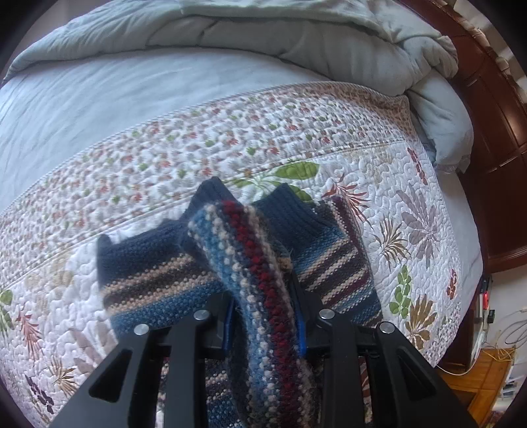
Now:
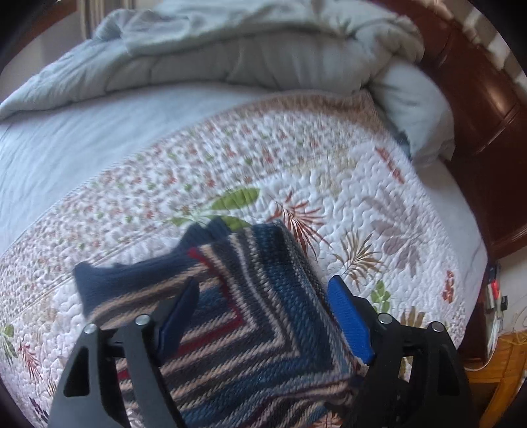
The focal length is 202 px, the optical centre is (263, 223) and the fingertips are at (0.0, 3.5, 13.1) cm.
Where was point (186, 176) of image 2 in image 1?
[249, 140]
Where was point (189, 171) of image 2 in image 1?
[252, 135]
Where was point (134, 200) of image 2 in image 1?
[187, 155]
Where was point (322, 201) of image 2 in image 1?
[367, 187]
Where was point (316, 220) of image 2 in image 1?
[362, 202]
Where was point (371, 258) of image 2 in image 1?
[400, 244]
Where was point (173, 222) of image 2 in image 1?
[233, 183]
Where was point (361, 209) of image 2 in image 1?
[395, 200]
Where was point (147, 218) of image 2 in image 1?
[204, 175]
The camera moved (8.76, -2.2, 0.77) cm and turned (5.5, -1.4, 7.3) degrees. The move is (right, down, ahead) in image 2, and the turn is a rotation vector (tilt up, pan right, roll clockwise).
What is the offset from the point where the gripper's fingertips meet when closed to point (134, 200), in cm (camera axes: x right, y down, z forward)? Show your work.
In image 1: (187, 155)
Lens distortion: too large to triangulate
Depth by eye ≈ 26.1 cm
Right of the camera ≈ -19.6 cm
Down from the camera ≈ -3.5 cm
Offset = (right, down, depth) − fingertips = (-19.6, -3.5, 26.1) − (0.0, 3.5, 13.1) = (-19.6, -7.0, 13.0) cm
Would the fingertips close on that exact spot? no
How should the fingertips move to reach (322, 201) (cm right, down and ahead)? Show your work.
In image 1: (367, 187)
Lens distortion: too large to triangulate
Depth by eye ≈ 30.5 cm
Right of the camera ≈ 9.2 cm
Down from the camera ≈ -3.5 cm
Offset = (right, down, depth) − fingertips = (9.2, -3.5, 30.5) − (0.0, 3.5, 13.1) = (9.2, -7.0, 17.4) cm
Would the fingertips close on that exact spot? no
